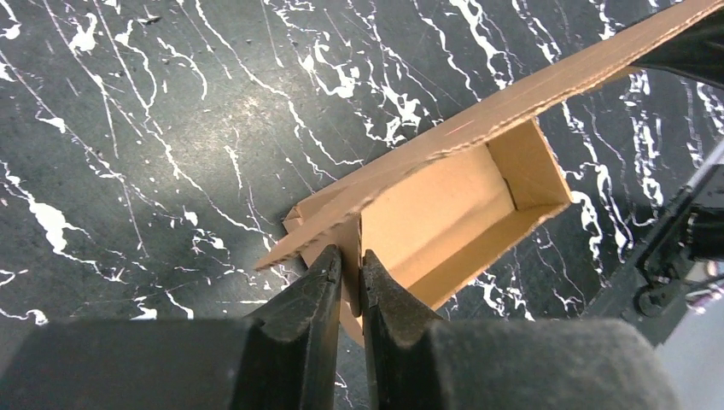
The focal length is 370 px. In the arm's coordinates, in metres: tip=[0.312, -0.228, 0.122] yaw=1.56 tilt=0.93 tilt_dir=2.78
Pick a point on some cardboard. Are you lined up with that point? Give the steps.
Cardboard: pixel (446, 201)
Going straight down, the gripper lands at: (284, 231)
Gap right in the picture ≈ 0.124 m
Gap up in the picture ≈ 0.020 m
Picture right, in the arm's axes = (cos(yaw), sin(yaw)) = (cos(1.56), sin(1.56)) = (0.011, 1.000)
Picture up, in the arm's axes = (-sin(yaw), cos(yaw)) = (-1.000, 0.011)
Move = gap right · picture right + gap up · picture up = 0.124 · (0.011, 1.000) + 0.020 · (-1.000, 0.011) = (-0.019, 0.124) m
Goal = tip + move = (0.312, -0.228) + (-0.019, 0.124) = (0.293, -0.104) m
Distance to move = √((-0.019)² + 0.124²) = 0.125 m
Lined up (within 0.02 m)? 0.125 ≥ 0.02, so no
